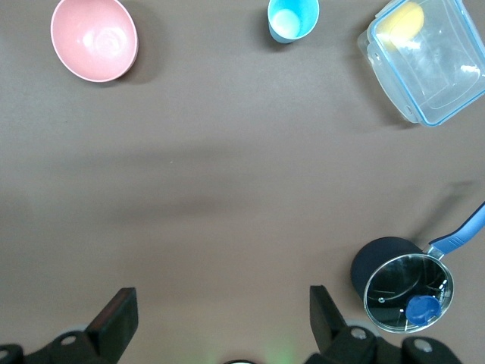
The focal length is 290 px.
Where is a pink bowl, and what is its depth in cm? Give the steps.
Pixel: (93, 32)
Endpoints: (52, 40), (137, 40)
Size in pixels = 137 − 52 = 85 px
True size ≈ 13.7 cm
Depth = focal length × true size / size in pixels = 290 × 13.7 / 85 = 46.7 cm
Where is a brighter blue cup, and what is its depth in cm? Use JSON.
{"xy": [292, 18], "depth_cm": 51.1}
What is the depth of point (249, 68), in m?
0.529
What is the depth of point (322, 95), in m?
0.543
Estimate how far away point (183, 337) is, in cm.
66.3
